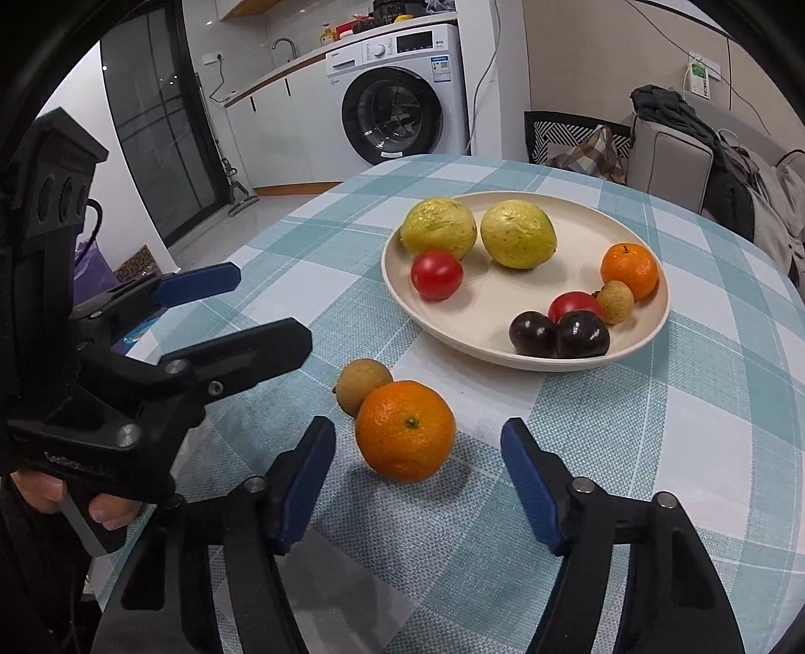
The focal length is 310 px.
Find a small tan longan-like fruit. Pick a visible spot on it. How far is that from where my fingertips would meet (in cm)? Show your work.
Where the fingertips would meet: pixel (420, 434), depth ≈ 12.9 cm
Small tan longan-like fruit: pixel (363, 385), depth ≈ 13.3 cm
Forward = object depth - fingertip depth = 13.3 - 12.9 = 0.4 cm
Right of the fingertips ≈ -2.5 cm
Down from the fingertips ≈ -2.1 cm
Distance = √(forward² + right² + down²) = √(0.4² + (-2.5)² + (-2.1)²) = 3.3 cm
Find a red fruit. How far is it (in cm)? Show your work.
Position in the image: (436, 275)
Edge pixels: (411, 282), (462, 269)
Span in the image = √((462 - 411)² + (282 - 269)²) = 53 px
True span ≈ 3.2 cm
Depth = focal length · true span / span in the image = 310 · 3.2 / 53 = 18.7 cm
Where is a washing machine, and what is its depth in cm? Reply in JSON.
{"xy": [403, 101], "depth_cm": 101.8}
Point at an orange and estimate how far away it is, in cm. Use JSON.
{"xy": [405, 430], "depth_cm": 10.7}
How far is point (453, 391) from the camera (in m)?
0.154
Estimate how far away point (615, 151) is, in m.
0.970
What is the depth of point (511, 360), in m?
0.131
